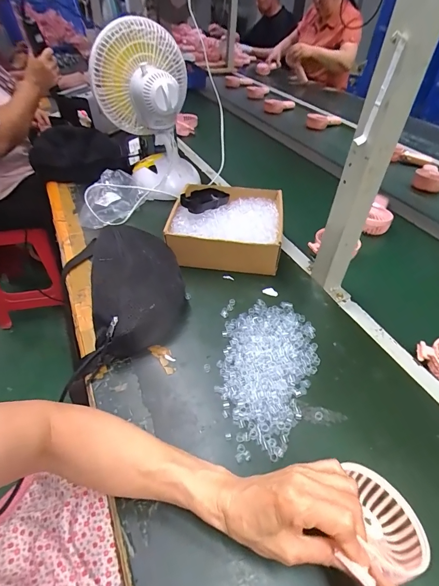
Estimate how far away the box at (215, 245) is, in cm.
65.7
